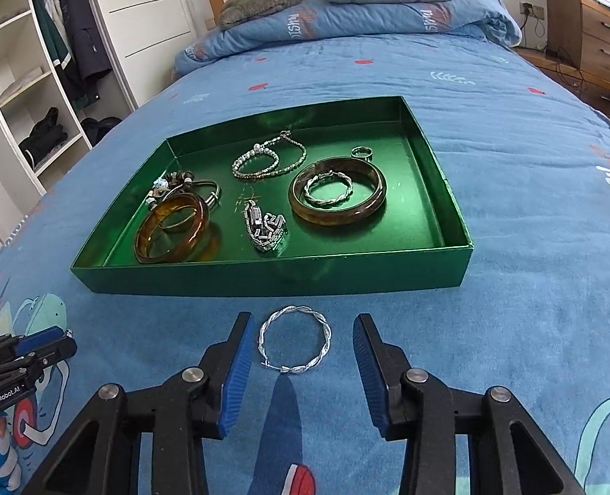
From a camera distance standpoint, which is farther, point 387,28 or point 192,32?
point 192,32

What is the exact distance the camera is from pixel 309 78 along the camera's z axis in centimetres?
50.8

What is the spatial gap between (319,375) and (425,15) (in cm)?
123.3

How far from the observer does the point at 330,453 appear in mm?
109

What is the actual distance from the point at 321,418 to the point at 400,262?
8.6 cm

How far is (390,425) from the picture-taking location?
0.207ft

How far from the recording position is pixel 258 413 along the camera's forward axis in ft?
0.418

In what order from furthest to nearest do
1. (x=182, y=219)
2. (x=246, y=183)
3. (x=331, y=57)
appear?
(x=331, y=57)
(x=246, y=183)
(x=182, y=219)

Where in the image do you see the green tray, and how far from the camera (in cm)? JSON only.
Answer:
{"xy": [278, 279], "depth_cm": 15.9}

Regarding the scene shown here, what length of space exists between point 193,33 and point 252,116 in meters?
1.856

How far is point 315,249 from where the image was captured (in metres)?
0.193

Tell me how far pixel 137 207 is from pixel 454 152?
1.103 feet

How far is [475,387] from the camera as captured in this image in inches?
4.41

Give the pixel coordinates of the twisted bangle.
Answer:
[295, 339]

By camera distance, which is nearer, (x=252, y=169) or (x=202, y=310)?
(x=202, y=310)

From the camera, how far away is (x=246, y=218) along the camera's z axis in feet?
0.654

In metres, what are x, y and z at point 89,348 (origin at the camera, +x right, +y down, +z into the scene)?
(-0.176, 0.083, 0.177)

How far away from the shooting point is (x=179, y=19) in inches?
50.79

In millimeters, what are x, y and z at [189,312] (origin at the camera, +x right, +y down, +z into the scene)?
(-77, 43, 179)
